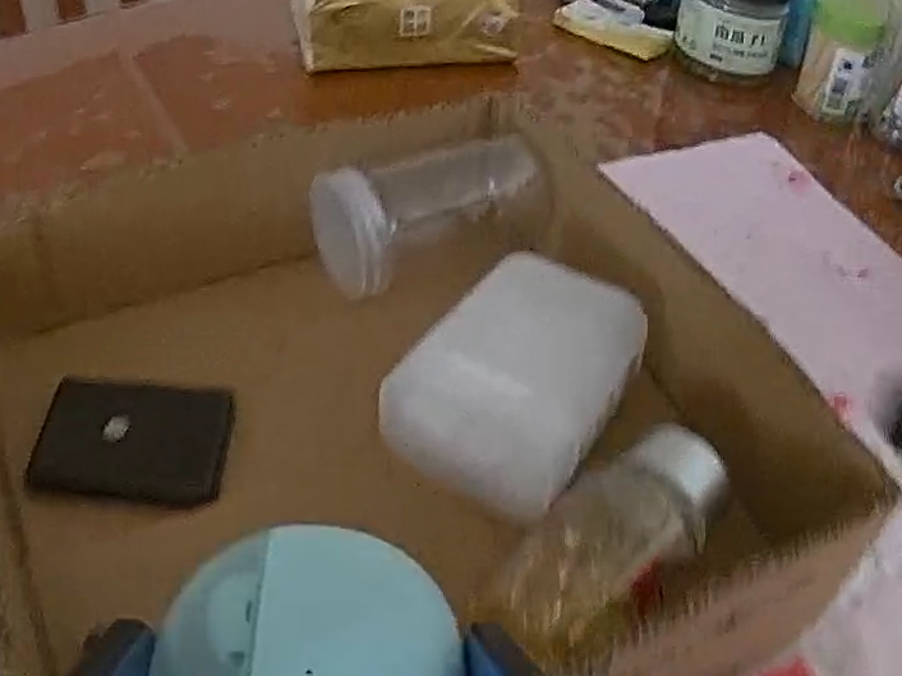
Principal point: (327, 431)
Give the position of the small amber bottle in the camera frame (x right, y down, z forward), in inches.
(3.5, 1.4, 10.4)
